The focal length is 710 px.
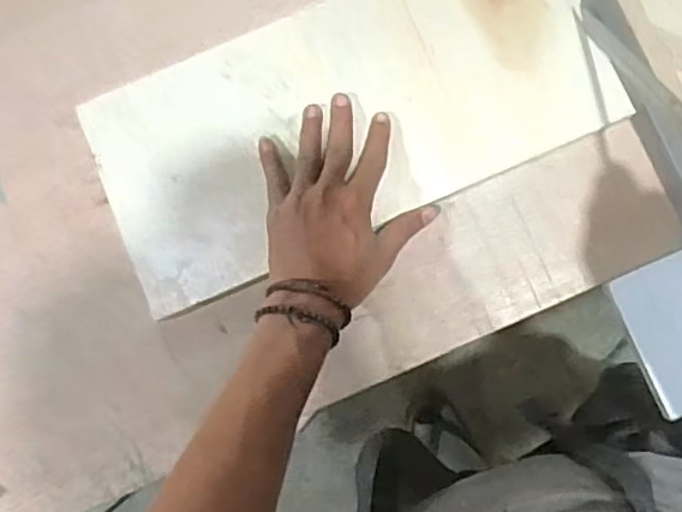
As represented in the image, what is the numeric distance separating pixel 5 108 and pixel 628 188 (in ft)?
1.756

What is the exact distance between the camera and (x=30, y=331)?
63.5cm

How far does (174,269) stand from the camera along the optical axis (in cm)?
58.9

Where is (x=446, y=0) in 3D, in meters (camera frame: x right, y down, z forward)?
(0.090, -0.216, 0.584)

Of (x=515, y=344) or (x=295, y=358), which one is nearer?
(x=295, y=358)

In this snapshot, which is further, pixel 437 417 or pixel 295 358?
pixel 437 417

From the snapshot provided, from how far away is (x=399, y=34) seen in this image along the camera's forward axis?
58.4cm

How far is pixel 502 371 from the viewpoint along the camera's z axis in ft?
4.744

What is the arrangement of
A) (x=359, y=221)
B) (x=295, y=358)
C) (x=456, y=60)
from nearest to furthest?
(x=295, y=358) < (x=359, y=221) < (x=456, y=60)

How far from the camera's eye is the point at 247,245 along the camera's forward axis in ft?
1.934

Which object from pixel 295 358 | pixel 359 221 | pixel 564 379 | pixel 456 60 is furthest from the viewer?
pixel 564 379

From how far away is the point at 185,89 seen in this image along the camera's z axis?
0.605 metres

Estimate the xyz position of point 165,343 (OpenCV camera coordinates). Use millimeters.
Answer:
(-143, 71, 610)

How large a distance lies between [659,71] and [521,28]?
0.120 metres

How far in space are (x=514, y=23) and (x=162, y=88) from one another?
0.987 ft

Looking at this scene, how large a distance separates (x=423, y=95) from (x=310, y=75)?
0.313 feet

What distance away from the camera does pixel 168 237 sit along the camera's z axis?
0.589 meters

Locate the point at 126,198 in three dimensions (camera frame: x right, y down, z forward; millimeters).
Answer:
(-171, -47, 598)

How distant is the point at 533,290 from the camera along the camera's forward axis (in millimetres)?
573

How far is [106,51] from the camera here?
629 millimetres

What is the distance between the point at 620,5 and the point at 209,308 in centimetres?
41.6

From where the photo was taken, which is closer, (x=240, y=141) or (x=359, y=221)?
(x=359, y=221)

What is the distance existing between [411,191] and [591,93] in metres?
0.171
